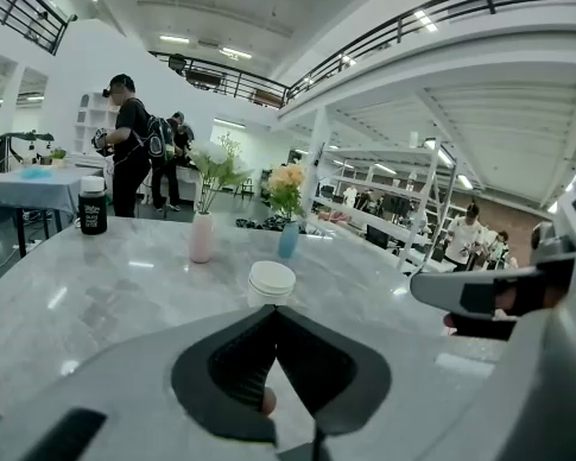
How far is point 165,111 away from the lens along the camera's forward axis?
2.434 meters

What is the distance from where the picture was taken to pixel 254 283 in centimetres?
26.2

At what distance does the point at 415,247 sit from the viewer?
2.416m

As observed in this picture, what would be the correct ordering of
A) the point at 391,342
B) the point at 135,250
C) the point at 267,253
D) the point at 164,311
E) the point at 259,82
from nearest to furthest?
1. the point at 164,311
2. the point at 391,342
3. the point at 135,250
4. the point at 267,253
5. the point at 259,82

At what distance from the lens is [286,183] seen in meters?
0.504

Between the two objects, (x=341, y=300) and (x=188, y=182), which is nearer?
(x=341, y=300)

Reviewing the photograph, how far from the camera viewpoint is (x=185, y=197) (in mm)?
2922

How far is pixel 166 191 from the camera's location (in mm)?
2682

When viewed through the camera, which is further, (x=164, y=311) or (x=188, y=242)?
(x=188, y=242)

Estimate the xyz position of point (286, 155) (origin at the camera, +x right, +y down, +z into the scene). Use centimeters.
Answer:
(-2.3, -243.6, 548.8)

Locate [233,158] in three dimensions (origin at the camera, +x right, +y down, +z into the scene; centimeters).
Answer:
(-12.8, -16.9, 39.0)

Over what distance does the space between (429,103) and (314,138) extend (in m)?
1.900

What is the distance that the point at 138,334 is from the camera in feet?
0.641

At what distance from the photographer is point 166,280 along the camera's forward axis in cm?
32.1

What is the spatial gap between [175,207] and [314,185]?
246.7 centimetres

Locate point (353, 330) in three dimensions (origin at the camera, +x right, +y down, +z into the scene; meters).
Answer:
(0.133, 0.205, 0.335)

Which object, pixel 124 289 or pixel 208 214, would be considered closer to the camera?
pixel 124 289

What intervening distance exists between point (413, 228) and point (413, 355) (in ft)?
4.999

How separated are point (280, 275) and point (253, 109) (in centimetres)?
522.0

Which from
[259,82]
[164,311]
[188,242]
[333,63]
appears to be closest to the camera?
[164,311]

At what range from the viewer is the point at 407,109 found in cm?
227.9

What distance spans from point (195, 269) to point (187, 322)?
0.528 ft

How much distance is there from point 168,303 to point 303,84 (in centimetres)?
525.5
